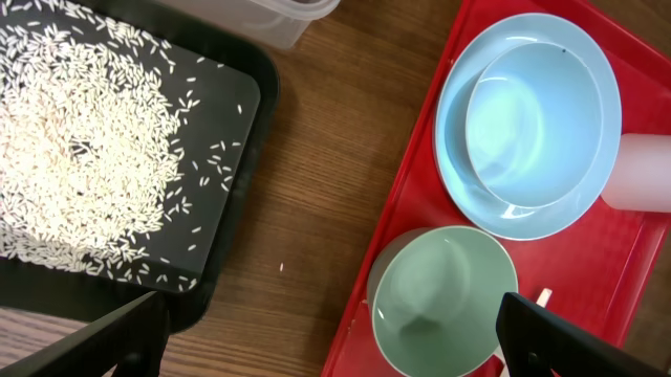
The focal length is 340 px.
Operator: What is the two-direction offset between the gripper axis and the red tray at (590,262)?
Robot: The in-plane displacement from the gripper axis to the red tray at (590,262) amounts to 25.6 cm right and 14.2 cm down.
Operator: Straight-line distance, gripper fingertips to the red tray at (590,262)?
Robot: Something like 35.5 cm.
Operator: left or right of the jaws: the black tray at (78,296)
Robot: That's left.
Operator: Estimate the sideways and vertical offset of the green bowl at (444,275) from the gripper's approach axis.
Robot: Move the gripper 9.4 cm right and 12.4 cm down.
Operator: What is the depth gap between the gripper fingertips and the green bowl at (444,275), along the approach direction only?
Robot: Estimated 16.0 cm.
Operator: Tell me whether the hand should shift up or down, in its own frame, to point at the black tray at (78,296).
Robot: It's down in the gripper's frame.
